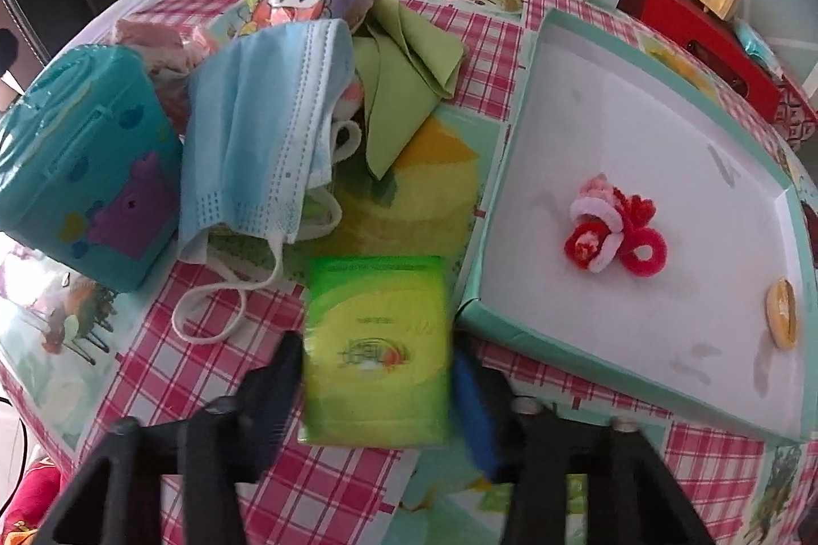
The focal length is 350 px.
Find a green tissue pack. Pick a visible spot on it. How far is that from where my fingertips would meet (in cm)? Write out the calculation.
Where the fingertips would meet: pixel (373, 343), depth ≈ 12.9 cm
Green tissue pack: pixel (378, 350), depth ≈ 10.2 cm
Ahead = object depth - fingertip depth = 10.2 - 12.9 = -2.7 cm
Right of the fingertips ≈ 0.1 cm
Down from the fingertips ≈ -0.6 cm
Total distance = √(ahead² + right² + down²) = √((-2.7)² + 0.1² + (-0.6)²) = 2.8 cm
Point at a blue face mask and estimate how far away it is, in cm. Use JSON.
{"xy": [261, 127], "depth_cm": 11.2}
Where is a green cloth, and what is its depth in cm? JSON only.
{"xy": [407, 60], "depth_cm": 15.8}
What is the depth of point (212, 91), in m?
0.12
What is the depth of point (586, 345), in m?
0.12
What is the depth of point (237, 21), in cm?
22.3
